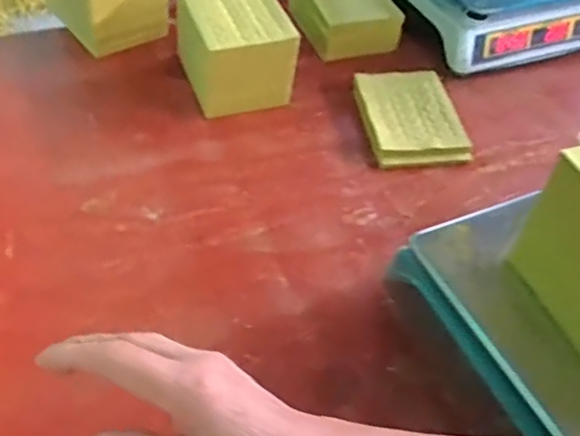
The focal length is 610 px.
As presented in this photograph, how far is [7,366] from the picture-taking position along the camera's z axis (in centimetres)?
54.1

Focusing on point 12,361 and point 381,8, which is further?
point 381,8

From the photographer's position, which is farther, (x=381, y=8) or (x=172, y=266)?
(x=381, y=8)

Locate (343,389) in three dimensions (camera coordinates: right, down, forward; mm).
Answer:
(50, 160, 559)

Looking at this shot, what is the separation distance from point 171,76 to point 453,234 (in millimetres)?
490

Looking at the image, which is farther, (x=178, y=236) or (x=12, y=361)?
(x=178, y=236)

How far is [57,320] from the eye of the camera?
1.903 feet

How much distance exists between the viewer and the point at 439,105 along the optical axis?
817 millimetres

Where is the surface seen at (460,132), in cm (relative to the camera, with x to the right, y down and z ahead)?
(21.5, -10.7, 78.2)

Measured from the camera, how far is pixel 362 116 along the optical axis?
0.813 meters

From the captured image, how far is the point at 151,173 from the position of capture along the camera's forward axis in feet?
2.343

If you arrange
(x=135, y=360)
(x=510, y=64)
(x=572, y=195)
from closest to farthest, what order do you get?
1. (x=135, y=360)
2. (x=572, y=195)
3. (x=510, y=64)

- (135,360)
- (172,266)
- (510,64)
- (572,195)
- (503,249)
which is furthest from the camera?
(510,64)

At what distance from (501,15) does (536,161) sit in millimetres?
210

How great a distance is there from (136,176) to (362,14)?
1.413 ft

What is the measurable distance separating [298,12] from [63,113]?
0.384 metres

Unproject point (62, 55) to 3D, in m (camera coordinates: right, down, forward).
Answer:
(-0.326, -0.231, 0.867)

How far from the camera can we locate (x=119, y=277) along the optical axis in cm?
61.4

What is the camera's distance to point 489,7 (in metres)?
0.834

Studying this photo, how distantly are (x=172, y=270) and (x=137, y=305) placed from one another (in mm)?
52

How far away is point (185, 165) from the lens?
0.734m

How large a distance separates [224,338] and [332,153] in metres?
0.296

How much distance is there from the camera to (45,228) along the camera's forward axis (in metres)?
0.648
